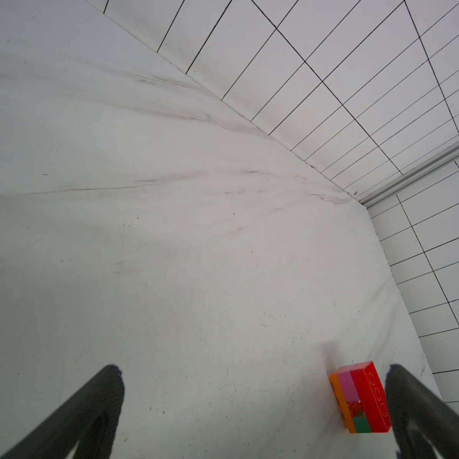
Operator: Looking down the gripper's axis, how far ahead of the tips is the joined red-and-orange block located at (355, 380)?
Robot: 14.2 centimeters
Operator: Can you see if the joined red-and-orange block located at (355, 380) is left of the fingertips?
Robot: no
